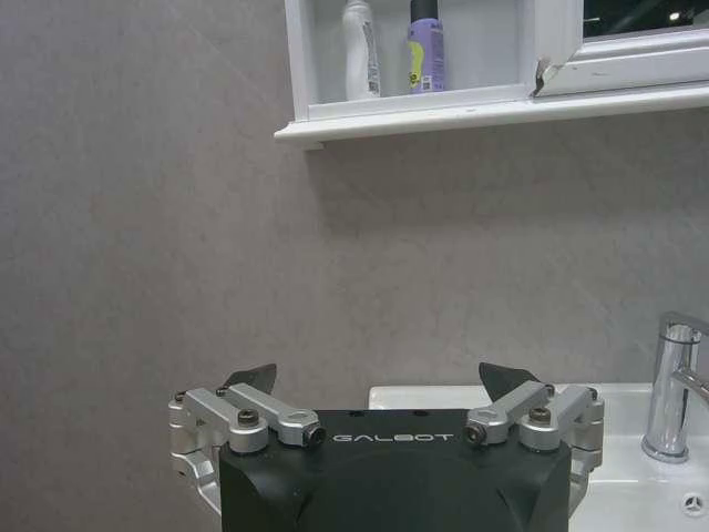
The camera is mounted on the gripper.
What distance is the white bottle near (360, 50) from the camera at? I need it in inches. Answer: Around 20.2 in.
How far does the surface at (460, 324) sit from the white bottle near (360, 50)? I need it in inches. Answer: Around 15.0 in.
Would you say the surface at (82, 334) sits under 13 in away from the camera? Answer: Nope.
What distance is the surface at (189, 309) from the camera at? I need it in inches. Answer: Around 26.4 in.
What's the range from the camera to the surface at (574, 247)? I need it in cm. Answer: Around 58.7 cm.
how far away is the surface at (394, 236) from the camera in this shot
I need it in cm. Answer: Around 60.9 cm.
